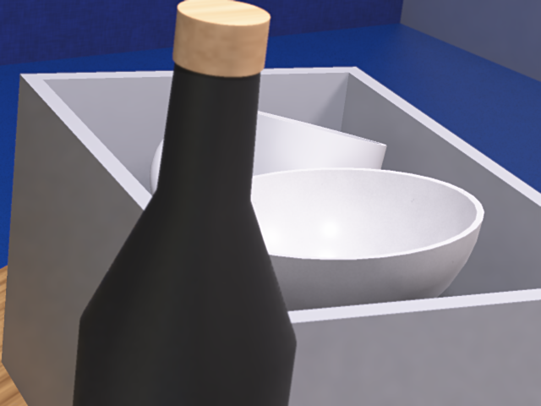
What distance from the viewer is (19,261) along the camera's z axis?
891mm

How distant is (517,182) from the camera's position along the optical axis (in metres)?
0.808

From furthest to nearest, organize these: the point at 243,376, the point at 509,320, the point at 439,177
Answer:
the point at 439,177 > the point at 509,320 > the point at 243,376

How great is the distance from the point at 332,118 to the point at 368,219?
0.145 m

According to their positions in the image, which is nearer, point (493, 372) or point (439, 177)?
point (493, 372)

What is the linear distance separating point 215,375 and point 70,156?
0.927 feet

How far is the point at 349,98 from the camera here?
947 millimetres

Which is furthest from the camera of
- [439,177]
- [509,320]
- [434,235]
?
[439,177]

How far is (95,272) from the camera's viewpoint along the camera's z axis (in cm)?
78.1

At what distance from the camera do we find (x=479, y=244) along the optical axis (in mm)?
831

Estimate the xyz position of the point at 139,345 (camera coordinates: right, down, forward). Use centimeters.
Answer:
(-4.3, 4.7, 54.6)

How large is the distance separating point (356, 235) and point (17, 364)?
21.3 centimetres

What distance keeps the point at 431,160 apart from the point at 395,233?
71mm

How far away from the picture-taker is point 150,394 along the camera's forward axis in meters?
0.547

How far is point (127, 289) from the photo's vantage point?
1.812ft

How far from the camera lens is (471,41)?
410.5 centimetres

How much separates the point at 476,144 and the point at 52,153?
8.812ft

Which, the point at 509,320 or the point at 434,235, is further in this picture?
the point at 434,235

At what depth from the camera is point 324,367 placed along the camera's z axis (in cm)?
64.6

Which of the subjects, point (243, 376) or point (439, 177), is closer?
point (243, 376)

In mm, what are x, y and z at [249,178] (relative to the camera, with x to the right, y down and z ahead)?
(-7, -8, 552)

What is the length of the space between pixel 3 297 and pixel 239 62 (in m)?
0.517

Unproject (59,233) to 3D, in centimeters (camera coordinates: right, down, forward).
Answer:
(-10.5, 1.5, 82.7)
